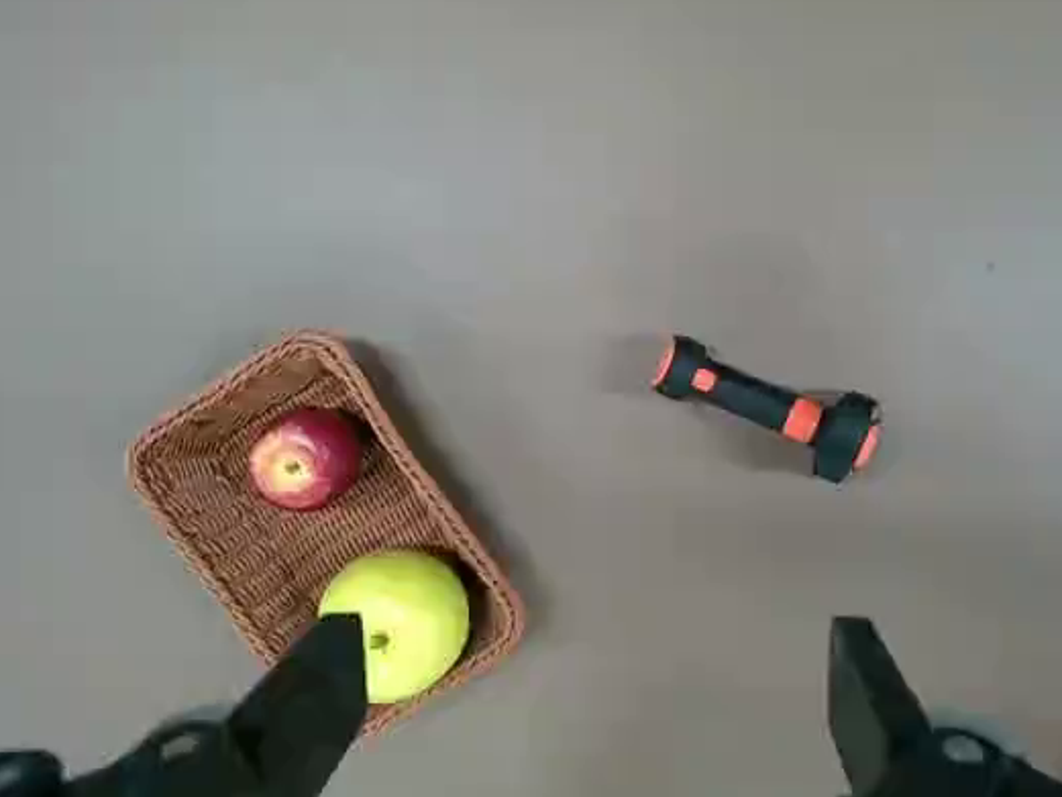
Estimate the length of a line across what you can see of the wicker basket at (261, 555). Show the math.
Actual size ≈ 19.2 cm
Edge pixels: (229, 610), (426, 472)
Apparent size = √((426 − 229)² + (610 − 472)²) = 241 px
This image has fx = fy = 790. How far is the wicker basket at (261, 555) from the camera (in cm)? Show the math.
Depth = focal length × actual size ÷ apparent size = 790 × 19.2 ÷ 241 = 62.9 cm
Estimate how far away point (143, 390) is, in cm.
64.4
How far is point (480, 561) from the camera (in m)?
0.606
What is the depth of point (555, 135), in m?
0.637
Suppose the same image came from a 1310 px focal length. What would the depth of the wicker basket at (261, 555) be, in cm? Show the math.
Depth = focal length × actual size ÷ apparent size = 1310 × 19.2 ÷ 241 = 104.4 cm
